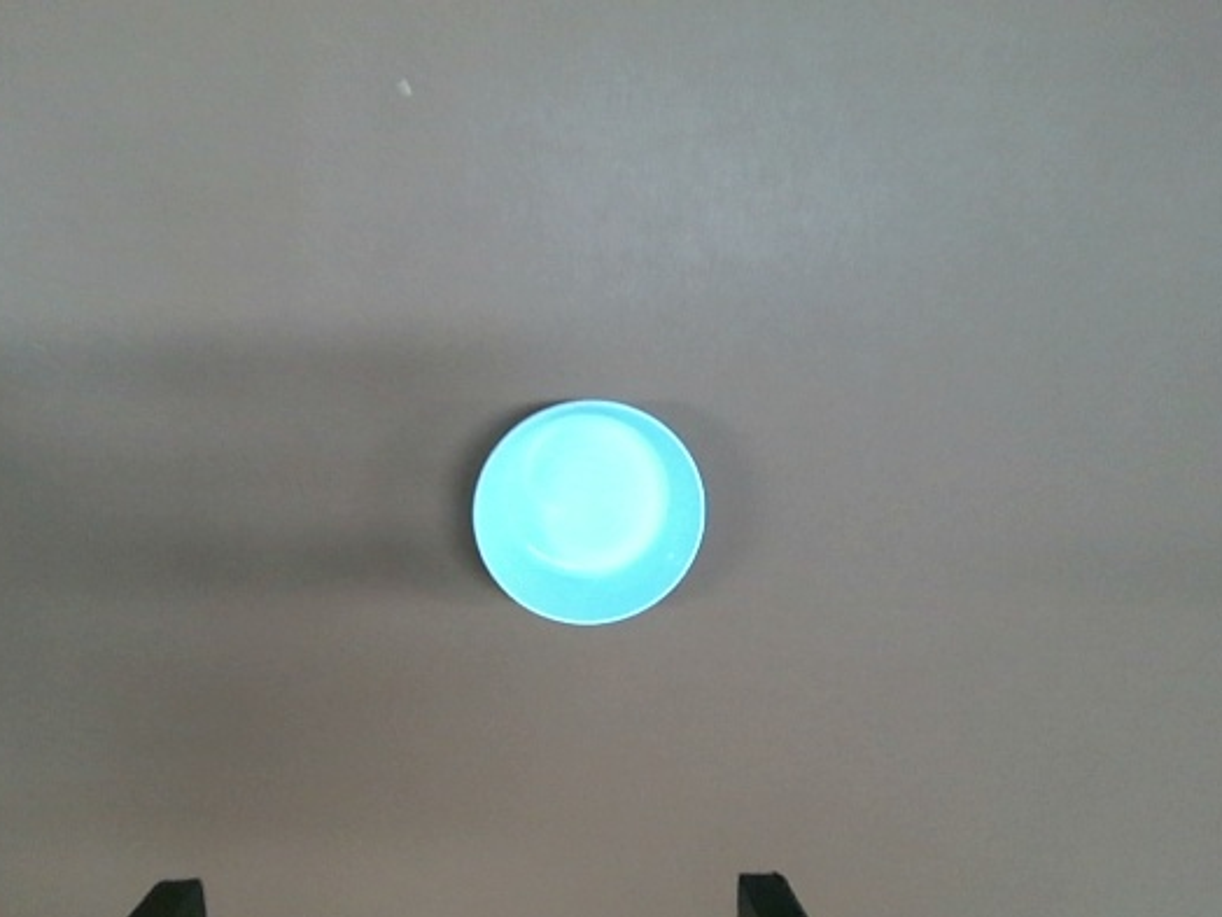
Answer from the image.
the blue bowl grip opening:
120 mm
